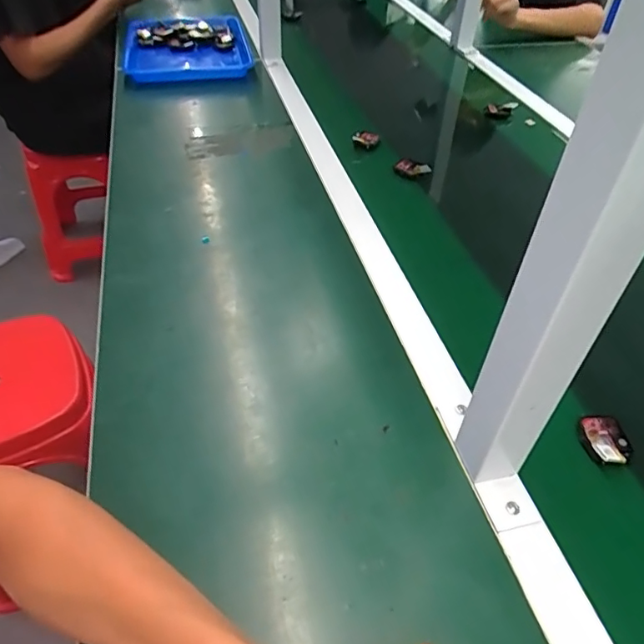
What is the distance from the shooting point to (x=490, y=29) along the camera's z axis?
1123mm

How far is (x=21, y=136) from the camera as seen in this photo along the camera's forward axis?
53.56 inches

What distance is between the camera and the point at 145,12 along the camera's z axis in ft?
3.69

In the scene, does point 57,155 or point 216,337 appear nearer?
point 216,337

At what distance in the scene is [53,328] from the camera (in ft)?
2.94

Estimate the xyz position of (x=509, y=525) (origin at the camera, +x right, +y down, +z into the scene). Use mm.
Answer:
(143, 155, 395)

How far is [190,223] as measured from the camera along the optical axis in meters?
0.66

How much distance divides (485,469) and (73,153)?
4.638ft

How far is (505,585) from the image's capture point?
36.7 cm

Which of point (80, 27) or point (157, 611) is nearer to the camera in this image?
point (157, 611)

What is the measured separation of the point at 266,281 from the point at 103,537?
0.33m

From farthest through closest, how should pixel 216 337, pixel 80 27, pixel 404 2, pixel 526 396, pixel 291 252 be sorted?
pixel 404 2 → pixel 80 27 → pixel 291 252 → pixel 216 337 → pixel 526 396

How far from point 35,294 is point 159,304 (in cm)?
118.8

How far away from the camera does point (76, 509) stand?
0.34 metres

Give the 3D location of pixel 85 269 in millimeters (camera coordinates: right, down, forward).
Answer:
(-705, -155, 1543)

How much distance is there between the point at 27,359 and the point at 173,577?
65.9 cm

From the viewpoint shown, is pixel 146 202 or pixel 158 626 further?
pixel 146 202

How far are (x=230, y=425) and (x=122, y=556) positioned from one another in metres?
0.15

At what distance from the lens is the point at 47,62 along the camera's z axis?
1133 millimetres

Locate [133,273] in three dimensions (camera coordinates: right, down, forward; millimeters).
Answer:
(-215, -56, 591)

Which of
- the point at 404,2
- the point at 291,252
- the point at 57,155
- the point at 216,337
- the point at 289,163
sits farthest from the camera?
the point at 404,2

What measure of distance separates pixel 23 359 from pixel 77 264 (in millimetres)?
766

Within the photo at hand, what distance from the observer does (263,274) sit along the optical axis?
23.83 inches
